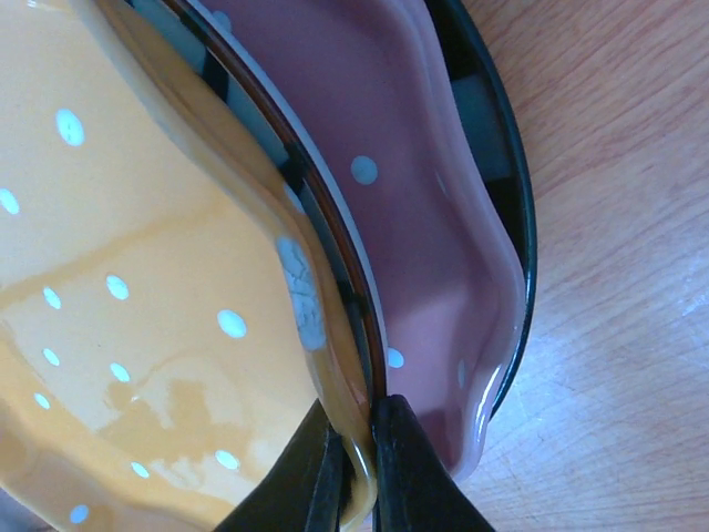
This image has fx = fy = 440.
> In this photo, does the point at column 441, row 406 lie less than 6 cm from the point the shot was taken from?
No
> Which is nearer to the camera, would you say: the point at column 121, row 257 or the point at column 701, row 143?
The point at column 701, row 143 is nearer the lens.
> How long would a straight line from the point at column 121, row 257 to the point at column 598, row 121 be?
Around 15 cm, point to point.
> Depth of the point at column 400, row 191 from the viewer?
Close to 13 cm.
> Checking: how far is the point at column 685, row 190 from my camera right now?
Roughly 11 cm from the viewpoint.
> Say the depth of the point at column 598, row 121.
About 11 cm from the camera.
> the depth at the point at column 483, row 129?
Close to 11 cm.
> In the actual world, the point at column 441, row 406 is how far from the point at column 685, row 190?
Roughly 10 cm in a straight line.
